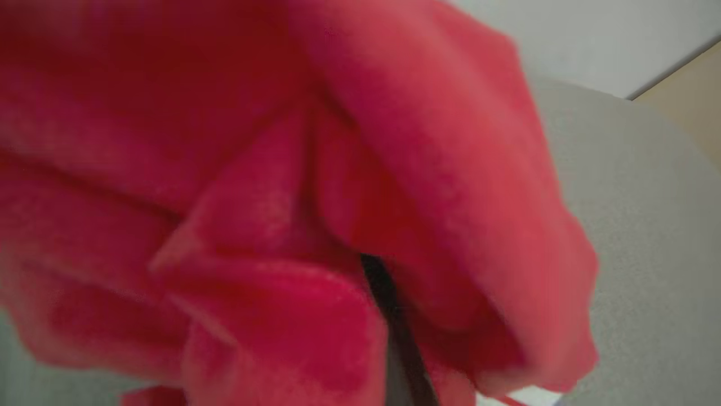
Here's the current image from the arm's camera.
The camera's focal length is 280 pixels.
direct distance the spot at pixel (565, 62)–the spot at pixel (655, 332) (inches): 24.0
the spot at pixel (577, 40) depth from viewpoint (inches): 19.6
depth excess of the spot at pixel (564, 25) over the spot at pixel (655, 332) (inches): 12.5
